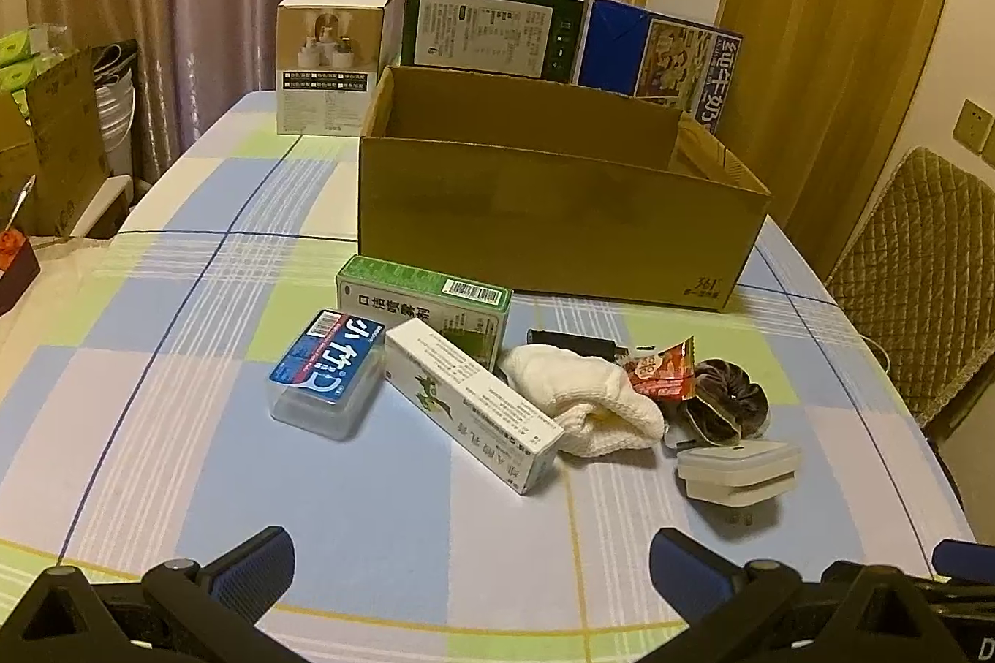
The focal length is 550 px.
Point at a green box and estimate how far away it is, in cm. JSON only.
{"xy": [469, 313], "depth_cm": 34.5}
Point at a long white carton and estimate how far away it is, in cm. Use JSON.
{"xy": [460, 395], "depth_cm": 31.1}
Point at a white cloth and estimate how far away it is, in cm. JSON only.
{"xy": [587, 395], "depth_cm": 31.1}
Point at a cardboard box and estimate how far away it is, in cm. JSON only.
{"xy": [526, 184], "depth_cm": 37.2}
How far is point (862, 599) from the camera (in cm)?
6.9
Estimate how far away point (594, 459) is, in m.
0.338
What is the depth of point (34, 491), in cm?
25.5
